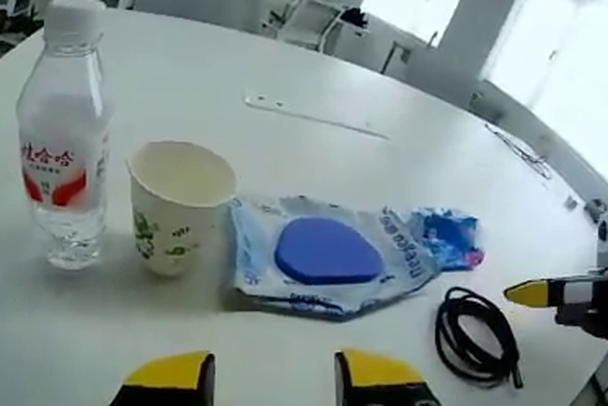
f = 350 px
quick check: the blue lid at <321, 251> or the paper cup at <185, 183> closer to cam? The paper cup
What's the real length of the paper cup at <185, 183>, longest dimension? Roughly 4 in
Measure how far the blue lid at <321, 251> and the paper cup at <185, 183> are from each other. Roughly 5 in
